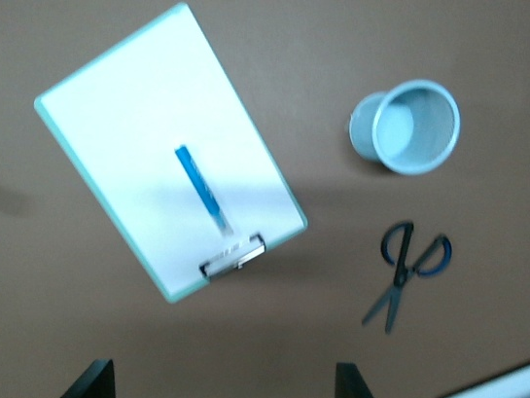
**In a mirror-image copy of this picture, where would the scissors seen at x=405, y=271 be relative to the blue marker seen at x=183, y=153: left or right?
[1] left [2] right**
1

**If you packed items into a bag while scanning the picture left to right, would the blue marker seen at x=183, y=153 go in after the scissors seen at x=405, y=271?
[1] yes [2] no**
2

